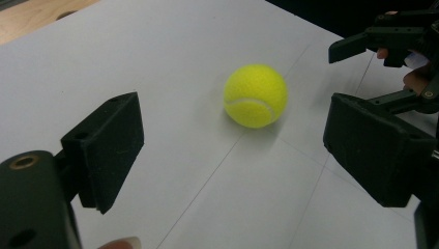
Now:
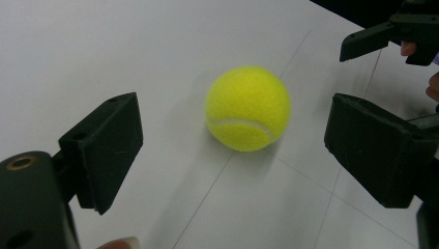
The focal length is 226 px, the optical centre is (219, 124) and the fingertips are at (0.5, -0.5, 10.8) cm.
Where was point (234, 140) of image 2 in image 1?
[244, 115]
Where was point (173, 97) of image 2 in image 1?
[197, 91]
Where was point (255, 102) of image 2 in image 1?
[260, 85]
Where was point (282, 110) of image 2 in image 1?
[280, 93]
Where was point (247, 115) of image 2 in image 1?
[254, 95]
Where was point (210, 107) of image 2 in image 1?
[227, 92]
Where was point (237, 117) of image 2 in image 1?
[247, 96]
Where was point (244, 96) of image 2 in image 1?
[252, 82]
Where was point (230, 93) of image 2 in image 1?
[242, 80]
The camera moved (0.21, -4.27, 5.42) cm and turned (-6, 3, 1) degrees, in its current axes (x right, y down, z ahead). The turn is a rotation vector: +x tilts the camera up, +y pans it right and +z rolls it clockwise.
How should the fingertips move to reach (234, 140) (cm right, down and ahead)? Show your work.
In image 1: (244, 115)
Lens distortion: small
Corrected for the turn = (244, 115) rotated by (6, -3, -1) degrees = (232, 91)
Parallax in y = 91 − 140 = -49 px
Pixels from centre = 91 − 124 = -33 px
Depth = (focal length × move down − pixels from centre × move ahead) / parallax = (226 × (-4.27) − (-33) × 5.42) / (-49) = (-965.02 − (-178.86)) / (-49) = -786.16 / (-49) = 16.0 cm
Right of the camera = (x − centre x) × depth / focal length = (234 − 219) × 16.0 / 226 = 1.1 cm
Down from the camera = (y − centre y) × depth / focal length = (140 − 124) × 16.0 / 226 = 1.1 cm
From the fingertips = (right, down, depth) − fingertips = (1.1, 1.1, 16.0) − (0.5, -0.5, 10.8) = (0.6, 1.6, 5.2) cm
Between the fingers? no
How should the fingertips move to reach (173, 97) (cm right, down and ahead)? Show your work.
In image 1: (197, 91)
Lens distortion: small
Corrected for the turn = (197, 91) rotated by (6, -3, -1) degrees = (184, 67)
Parallax in y = 67 − 97 = -30 px
Pixels from centre = 67 − 124 = -57 px
Depth = (focal length × move down − pixels from centre × move ahead) / parallax = (226 × (-4.27) − (-57) × 5.42) / (-30) = (-965.02 − (-308.94)) / (-30) = -656.08 / (-30) = 21.9 cm
Right of the camera = (x − centre x) × depth / focal length = (173 − 219) × 21.9 / 226 = -4.5 cm
Down from the camera = (y − centre y) × depth / focal length = (97 − 124) × 21.9 / 226 = -2.6 cm
From the fingertips = (right, down, depth) − fingertips = (-4.5, -2.6, 21.9) − (0.5, -0.5, 10.8) = (-5.0, -2.1, 11.1) cm
Between the fingers? no
